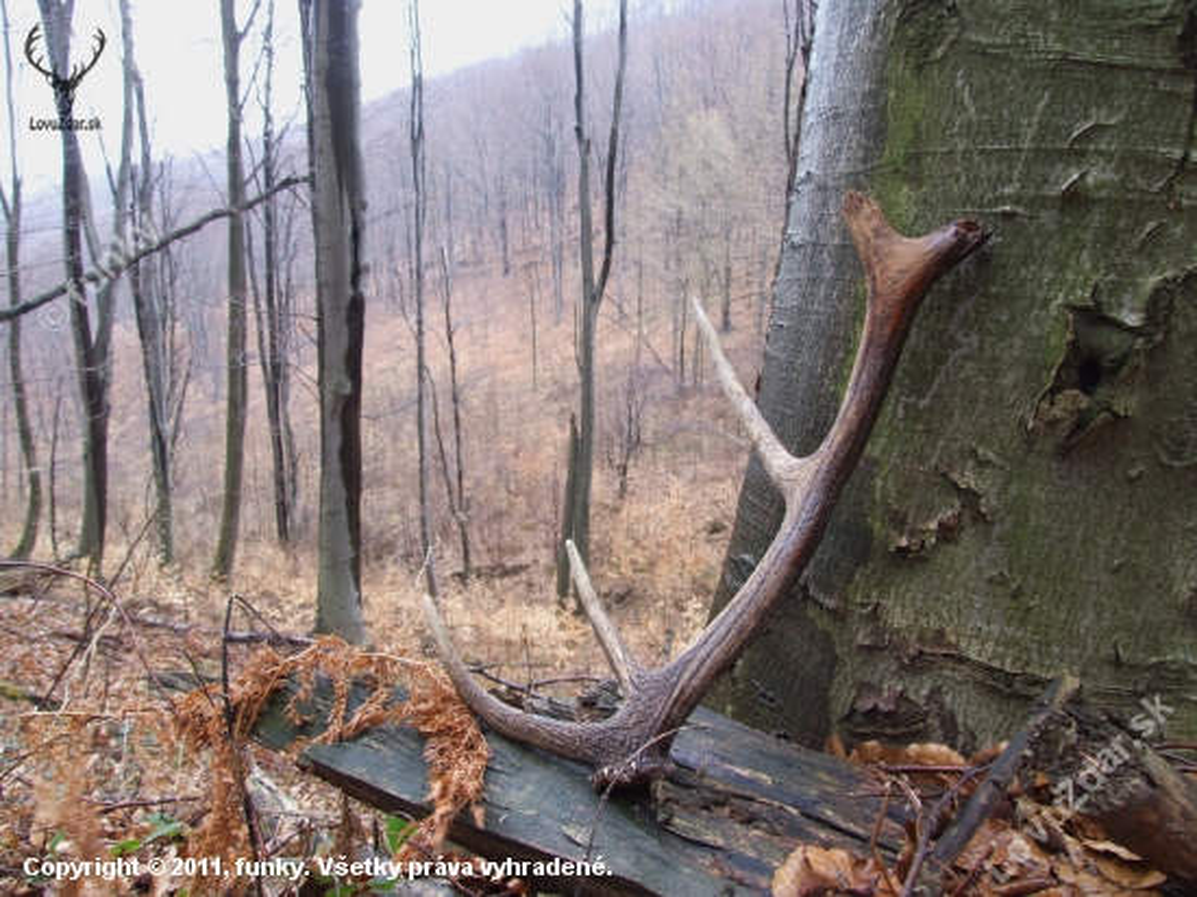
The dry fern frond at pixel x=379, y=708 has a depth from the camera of 954 millimetres.
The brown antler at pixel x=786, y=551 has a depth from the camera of 929 millimetres.
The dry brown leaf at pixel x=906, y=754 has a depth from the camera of 934 millimetres.
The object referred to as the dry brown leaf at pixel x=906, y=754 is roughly 117 millimetres long.
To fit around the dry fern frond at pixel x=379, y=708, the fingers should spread 232 millimetres.
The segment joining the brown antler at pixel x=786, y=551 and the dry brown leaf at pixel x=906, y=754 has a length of 242 millimetres.
